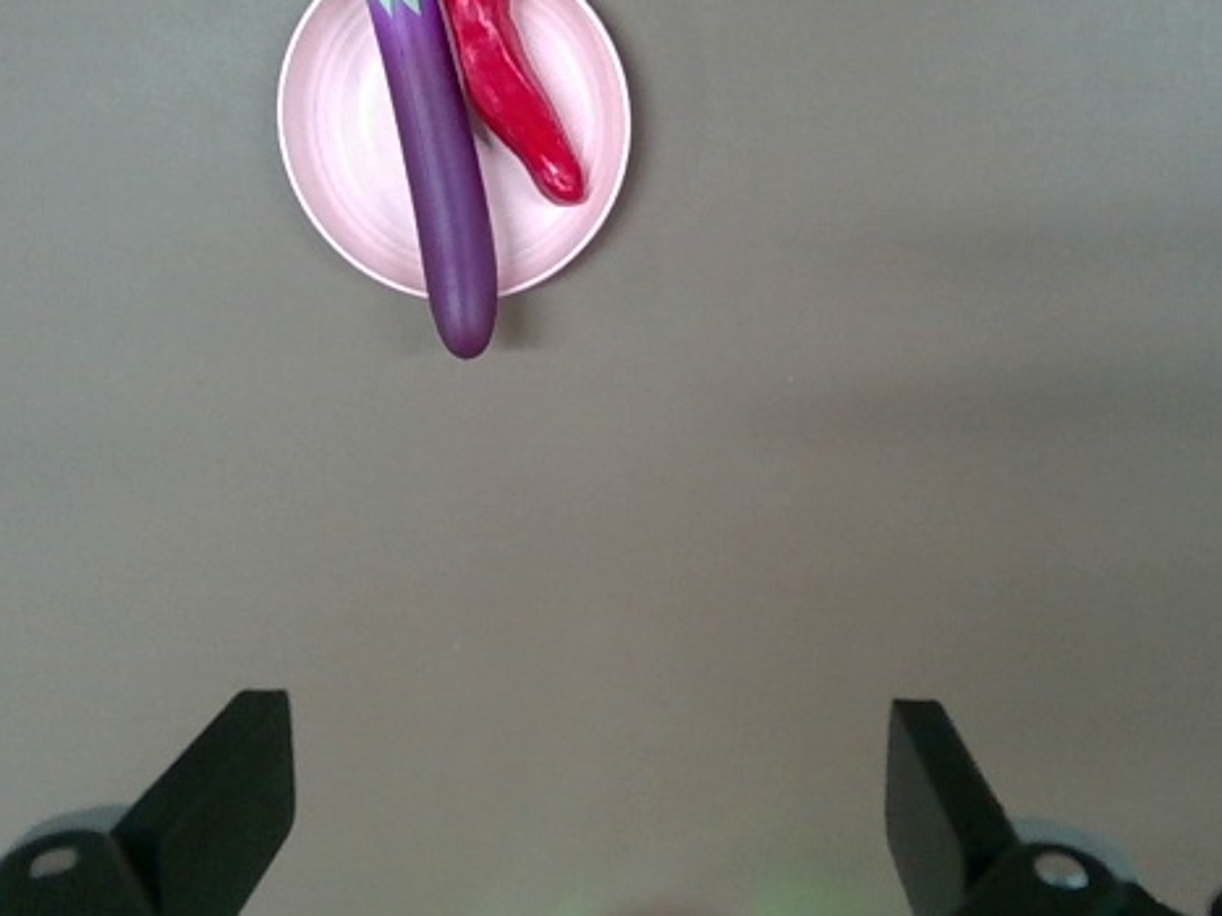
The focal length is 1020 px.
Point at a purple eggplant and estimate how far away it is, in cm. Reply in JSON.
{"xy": [433, 126], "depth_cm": 53.1}
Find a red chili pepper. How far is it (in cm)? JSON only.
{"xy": [498, 74], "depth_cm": 53.4}
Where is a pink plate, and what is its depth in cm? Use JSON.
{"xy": [341, 147], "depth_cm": 58.2}
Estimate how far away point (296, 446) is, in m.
0.636
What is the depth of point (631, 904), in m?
0.710
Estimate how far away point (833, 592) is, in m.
0.650
